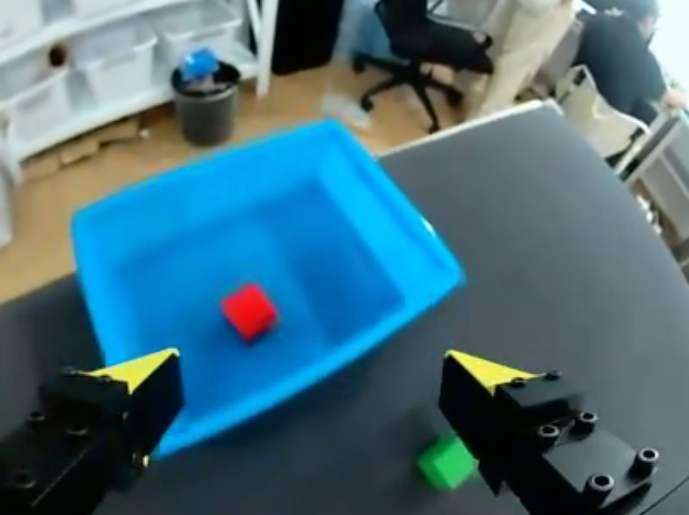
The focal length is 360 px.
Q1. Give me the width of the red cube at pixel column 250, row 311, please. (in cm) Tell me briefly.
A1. Something like 3.3 cm.

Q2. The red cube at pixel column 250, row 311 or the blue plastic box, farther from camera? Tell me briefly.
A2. That would be the blue plastic box.

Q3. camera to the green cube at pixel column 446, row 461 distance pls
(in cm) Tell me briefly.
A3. Maybe 19.9 cm.

